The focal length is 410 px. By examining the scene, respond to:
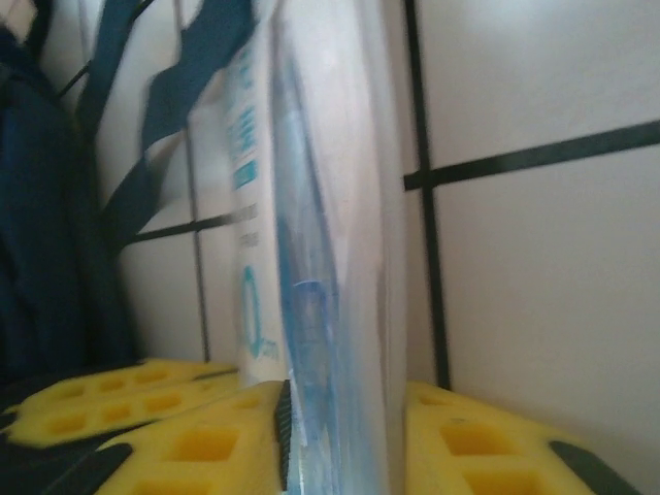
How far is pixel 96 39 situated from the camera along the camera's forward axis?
0.686ft

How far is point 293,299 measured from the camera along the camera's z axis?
11.0 cm

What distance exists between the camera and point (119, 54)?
192 mm

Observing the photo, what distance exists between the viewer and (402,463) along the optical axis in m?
0.08

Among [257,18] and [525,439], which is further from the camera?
[257,18]

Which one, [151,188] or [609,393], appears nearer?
[609,393]

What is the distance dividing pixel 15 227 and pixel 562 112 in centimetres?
20.6

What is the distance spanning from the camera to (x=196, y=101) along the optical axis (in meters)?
0.15

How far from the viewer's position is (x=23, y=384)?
12.8 centimetres

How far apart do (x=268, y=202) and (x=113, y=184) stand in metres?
0.13

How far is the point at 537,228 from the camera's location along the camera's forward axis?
7.8cm

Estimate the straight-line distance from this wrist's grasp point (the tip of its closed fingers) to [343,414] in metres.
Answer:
0.005

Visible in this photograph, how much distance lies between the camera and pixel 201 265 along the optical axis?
15.7 centimetres

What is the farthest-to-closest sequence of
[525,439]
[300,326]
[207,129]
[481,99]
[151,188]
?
[151,188] > [207,129] > [300,326] > [481,99] > [525,439]

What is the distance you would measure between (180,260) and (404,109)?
4.47 inches

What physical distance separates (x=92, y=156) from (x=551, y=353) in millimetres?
241

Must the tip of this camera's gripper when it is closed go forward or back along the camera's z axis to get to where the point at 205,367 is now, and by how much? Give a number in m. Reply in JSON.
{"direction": "forward", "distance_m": 0.049}

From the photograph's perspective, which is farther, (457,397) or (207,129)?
(207,129)

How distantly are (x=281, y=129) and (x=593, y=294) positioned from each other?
3.29 inches

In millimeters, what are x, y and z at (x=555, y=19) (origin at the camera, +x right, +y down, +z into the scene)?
(41, -42, 73)

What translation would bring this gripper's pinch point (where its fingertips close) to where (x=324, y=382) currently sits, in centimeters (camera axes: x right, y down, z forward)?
(-0.3, -0.2, 0.8)

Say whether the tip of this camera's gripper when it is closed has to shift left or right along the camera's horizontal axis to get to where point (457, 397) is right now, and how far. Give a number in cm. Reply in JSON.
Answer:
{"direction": "right", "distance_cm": 2.3}

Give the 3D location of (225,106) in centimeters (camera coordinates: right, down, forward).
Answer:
(-3.5, -4.9, 13.8)

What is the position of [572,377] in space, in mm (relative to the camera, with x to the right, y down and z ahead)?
(45, 23, 75)

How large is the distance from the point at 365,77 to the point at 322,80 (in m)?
0.01

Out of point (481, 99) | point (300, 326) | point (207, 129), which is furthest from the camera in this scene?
point (207, 129)

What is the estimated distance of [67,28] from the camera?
0.794 ft
